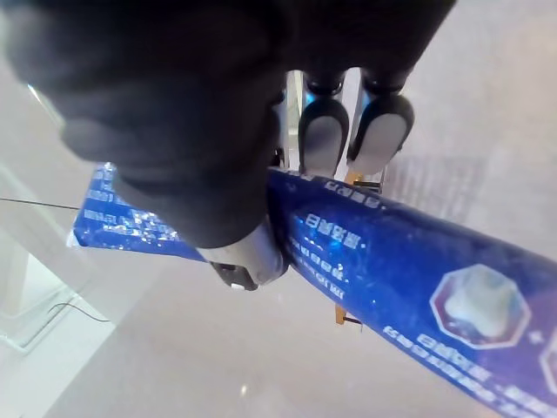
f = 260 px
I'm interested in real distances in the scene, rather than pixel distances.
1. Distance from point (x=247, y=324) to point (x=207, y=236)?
It comes to 32.4 inches.
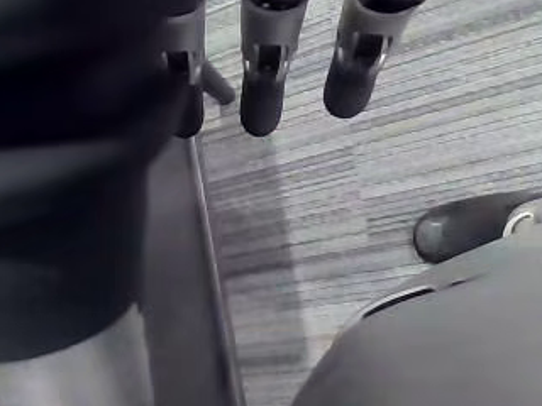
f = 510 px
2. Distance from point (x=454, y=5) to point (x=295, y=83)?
It comes to 6.9 inches.
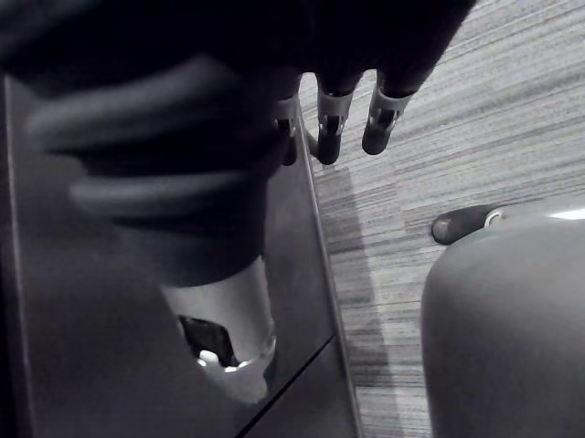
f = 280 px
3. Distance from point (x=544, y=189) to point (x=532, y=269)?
It comes to 18.0 inches.
